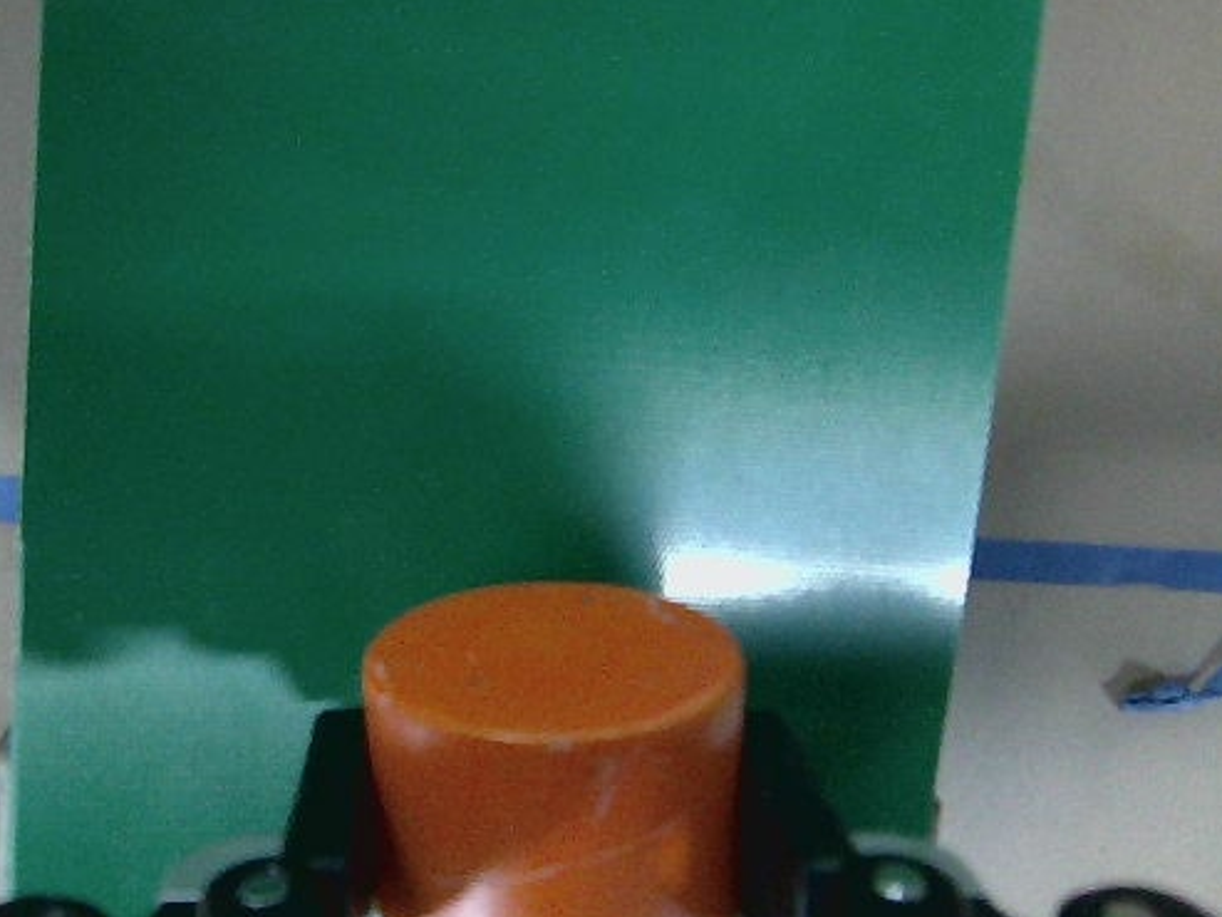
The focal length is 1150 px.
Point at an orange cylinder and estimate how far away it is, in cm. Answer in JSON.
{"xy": [553, 722], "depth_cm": 12.5}
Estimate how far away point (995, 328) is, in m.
0.183
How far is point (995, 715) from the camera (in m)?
0.275
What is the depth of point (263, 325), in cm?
17.0
